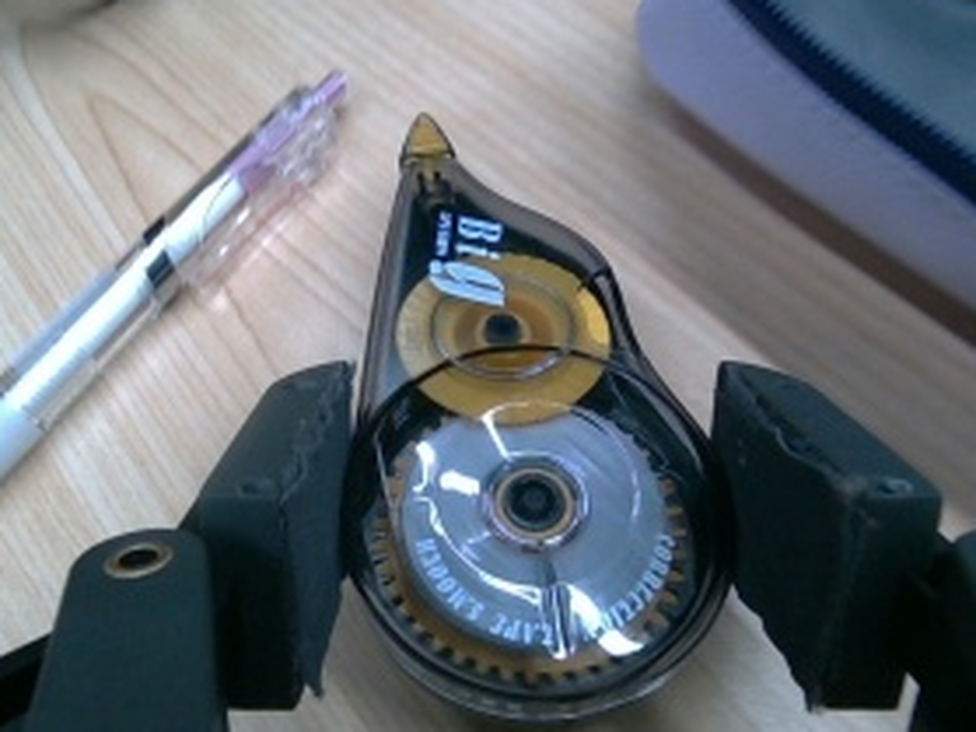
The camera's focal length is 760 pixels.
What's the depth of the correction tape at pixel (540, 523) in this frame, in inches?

Approx. 3.4in

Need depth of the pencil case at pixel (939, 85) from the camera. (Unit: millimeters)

Approx. 155mm

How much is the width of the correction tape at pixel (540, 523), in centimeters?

Approx. 4.2cm

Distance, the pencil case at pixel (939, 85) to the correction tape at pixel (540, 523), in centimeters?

Approx. 13.6cm

